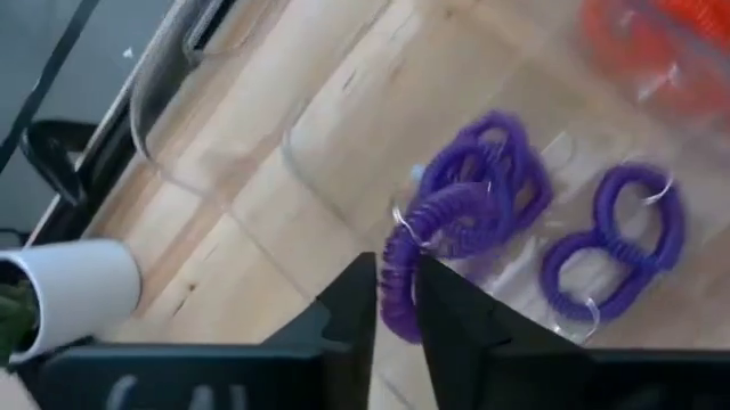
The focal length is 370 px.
How big is the depth gap between the spot at pixel [105, 124] and the spot at pixel [567, 242]?
[A] 374 mm [B] 107 mm [C] 200 mm [D] 57 mm
-> B
Find the depth of the spot at pixel [407, 161].
[A] 122 mm [B] 172 mm [C] 243 mm
-> C
please estimate depth for the spot at pixel [295, 252]
[A] 272 mm [B] 177 mm [C] 419 mm [D] 115 mm
-> A
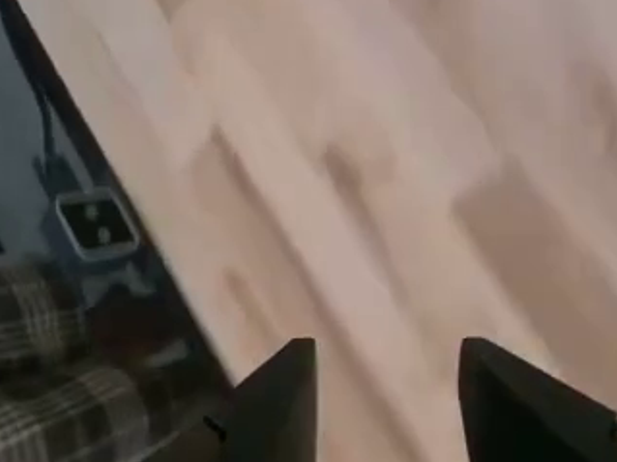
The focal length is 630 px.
How big is the depth gap between the spot at pixel [476, 31] and the spot at pixel [515, 385]?
[A] 827 mm [B] 406 mm [C] 200 mm [D] 98 mm
-> C
Find the depth of the spot at pixel [451, 4].
[A] 570 mm [B] 2227 mm [C] 288 mm [D] 1126 mm
-> C
please estimate depth for the spot at pixel [248, 39]
[A] 249 mm [B] 356 mm
-> B
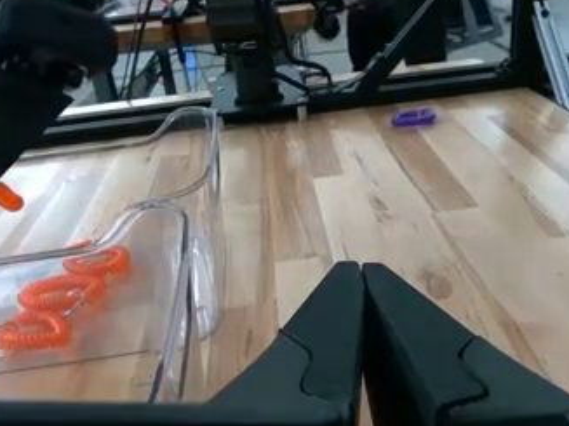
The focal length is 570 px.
How big is the depth gap between the spot at pixel [157, 312] and the spot at pixel [421, 416]?
[A] 324 mm [B] 701 mm [C] 150 mm [D] 69 mm
-> A
Find the depth of the spot at pixel [345, 193].
[A] 518 mm [B] 1851 mm [C] 980 mm [D] 3498 mm
-> A
please estimate depth for the spot at pixel [439, 230]
[A] 440 mm [B] 678 mm
-> A
